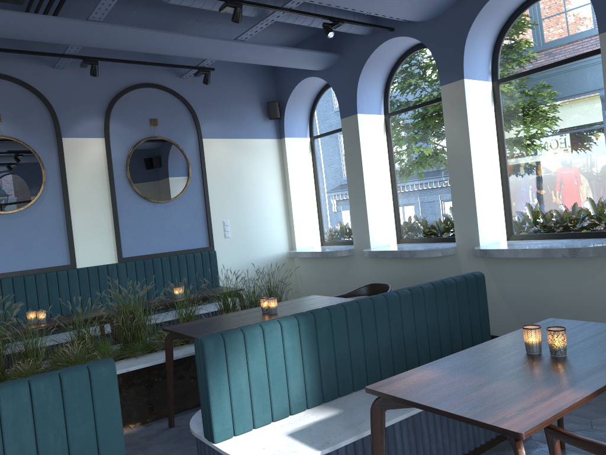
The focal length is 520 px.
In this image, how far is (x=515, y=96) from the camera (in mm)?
5357

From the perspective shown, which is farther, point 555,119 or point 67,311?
point 67,311

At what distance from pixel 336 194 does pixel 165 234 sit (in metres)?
2.54

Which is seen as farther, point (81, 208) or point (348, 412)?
point (81, 208)

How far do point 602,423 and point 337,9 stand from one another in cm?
465

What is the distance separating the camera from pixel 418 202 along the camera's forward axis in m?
6.52

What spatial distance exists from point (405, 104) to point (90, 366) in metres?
5.30

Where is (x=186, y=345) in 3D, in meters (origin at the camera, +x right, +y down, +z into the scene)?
(-1.01, 1.02, 4.53)

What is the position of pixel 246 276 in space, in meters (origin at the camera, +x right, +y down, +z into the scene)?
(-0.80, 0.69, 7.47)

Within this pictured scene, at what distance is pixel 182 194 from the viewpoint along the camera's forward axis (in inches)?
274

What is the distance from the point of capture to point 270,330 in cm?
267

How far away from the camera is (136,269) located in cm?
647

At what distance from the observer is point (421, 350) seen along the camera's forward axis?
131 inches

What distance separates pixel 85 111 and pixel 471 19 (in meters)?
4.45

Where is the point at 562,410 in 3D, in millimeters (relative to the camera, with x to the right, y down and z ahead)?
(848, 597, 1715)

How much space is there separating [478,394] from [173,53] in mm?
4968

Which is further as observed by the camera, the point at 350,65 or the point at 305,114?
the point at 305,114

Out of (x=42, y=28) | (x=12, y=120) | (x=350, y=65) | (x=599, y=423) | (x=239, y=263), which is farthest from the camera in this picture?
(x=239, y=263)

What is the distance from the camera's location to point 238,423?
2.54 meters

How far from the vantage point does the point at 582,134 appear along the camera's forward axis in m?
4.86

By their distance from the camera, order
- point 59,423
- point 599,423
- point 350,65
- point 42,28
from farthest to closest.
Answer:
point 350,65, point 42,28, point 599,423, point 59,423

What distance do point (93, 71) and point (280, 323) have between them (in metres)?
4.38

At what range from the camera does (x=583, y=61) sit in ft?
15.7
